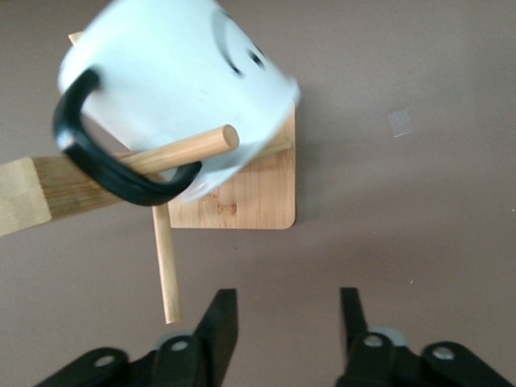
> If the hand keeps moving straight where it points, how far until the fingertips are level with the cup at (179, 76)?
Roughly 1.8 cm ahead of the tips.
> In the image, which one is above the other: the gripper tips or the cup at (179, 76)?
In the image, the cup at (179, 76) is above the gripper tips.
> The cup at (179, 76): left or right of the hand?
From what I can see, left.
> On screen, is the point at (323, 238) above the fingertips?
Yes.
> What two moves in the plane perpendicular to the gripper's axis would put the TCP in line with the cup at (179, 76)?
Shift 4.9 cm to the left and 9.8 cm up.
